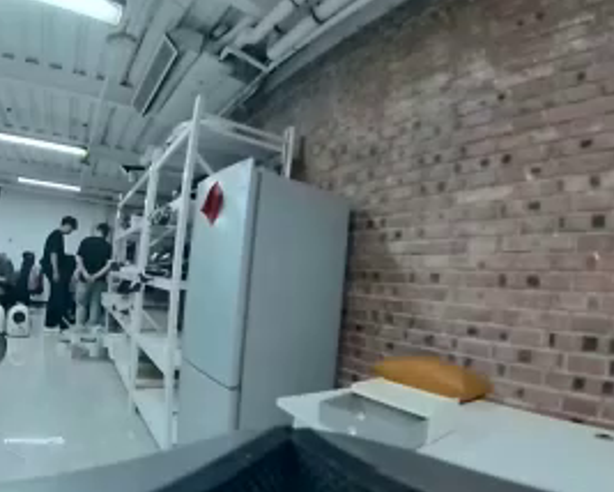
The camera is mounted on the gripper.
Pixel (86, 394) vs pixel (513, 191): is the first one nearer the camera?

nope

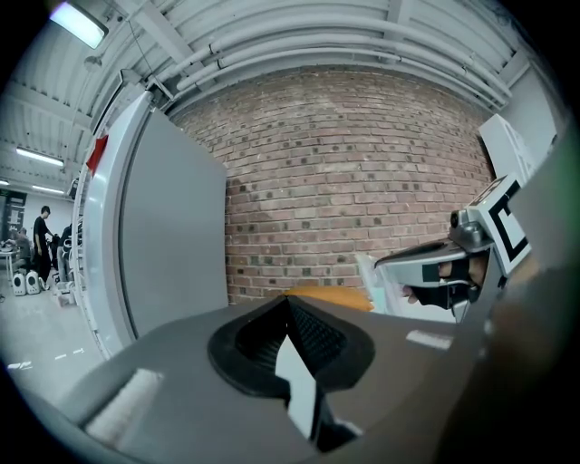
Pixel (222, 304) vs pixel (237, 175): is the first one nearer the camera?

yep

